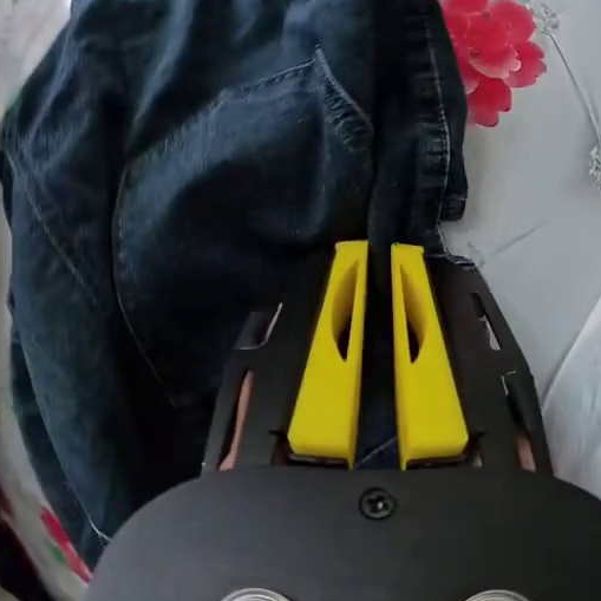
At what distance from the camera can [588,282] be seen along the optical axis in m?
0.090

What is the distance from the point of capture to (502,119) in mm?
92

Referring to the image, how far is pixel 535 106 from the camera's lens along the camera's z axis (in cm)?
8.8

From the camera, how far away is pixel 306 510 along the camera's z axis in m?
0.052

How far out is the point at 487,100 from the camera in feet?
0.303

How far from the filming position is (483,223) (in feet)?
0.319

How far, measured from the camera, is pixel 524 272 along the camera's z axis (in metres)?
0.095

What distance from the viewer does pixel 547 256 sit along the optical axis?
0.093 m
